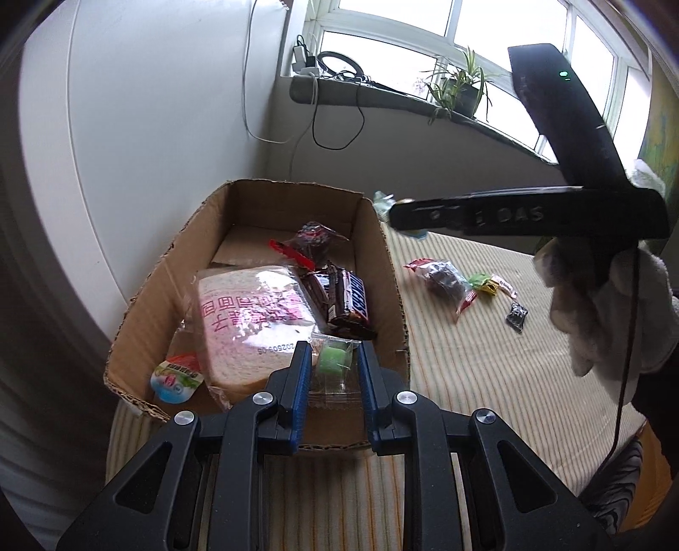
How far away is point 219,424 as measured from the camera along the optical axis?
0.218ft

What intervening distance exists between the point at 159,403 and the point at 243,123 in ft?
1.48

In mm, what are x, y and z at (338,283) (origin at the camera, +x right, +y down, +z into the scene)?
(3, 2, 212)

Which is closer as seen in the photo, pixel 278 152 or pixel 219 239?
pixel 219 239

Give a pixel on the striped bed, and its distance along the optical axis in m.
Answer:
(488, 360), 0.223 m

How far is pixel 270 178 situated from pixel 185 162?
50.0 cm

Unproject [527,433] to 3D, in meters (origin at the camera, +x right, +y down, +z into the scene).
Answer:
(0.180, 0.142, 0.162)

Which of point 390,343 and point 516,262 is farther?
point 516,262

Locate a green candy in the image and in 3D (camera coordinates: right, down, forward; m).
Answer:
(332, 363), at (-0.001, 0.038, 0.116)

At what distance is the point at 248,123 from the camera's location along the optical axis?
0.41 meters

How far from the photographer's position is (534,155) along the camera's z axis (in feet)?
1.99

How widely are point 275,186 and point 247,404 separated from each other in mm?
258

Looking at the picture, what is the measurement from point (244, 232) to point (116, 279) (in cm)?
16.9

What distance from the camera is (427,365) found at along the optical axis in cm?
21.0

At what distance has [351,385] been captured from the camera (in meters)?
0.11

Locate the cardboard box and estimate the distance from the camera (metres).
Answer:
(384,250), 0.217 metres

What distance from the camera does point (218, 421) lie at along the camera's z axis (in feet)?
0.22

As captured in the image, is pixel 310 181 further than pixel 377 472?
Yes

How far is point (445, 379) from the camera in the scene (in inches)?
7.89

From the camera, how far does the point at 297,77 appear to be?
50.7cm
